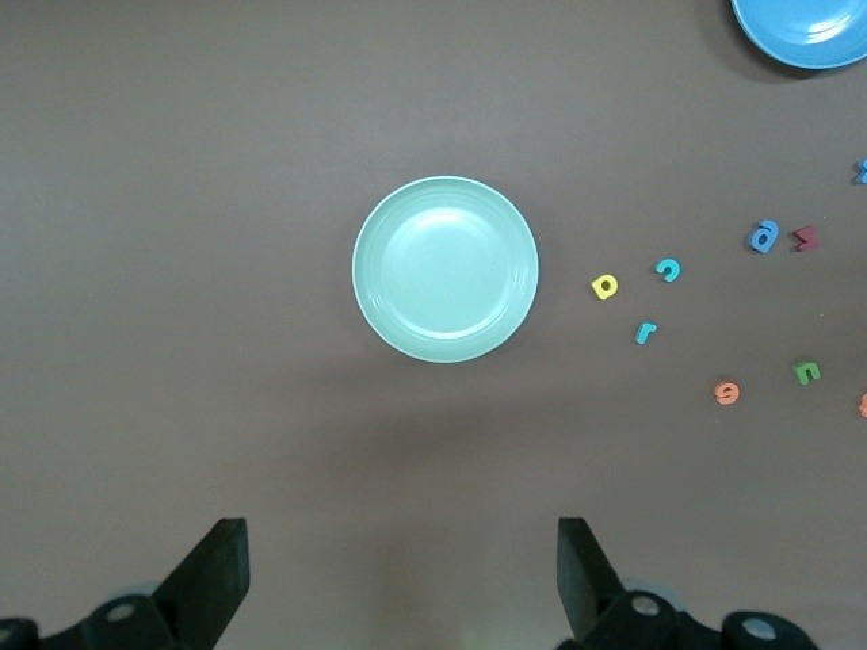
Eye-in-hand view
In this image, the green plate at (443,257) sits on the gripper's right.
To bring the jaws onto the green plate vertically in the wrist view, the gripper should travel 4.1 in up.
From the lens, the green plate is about 22.5 in away.
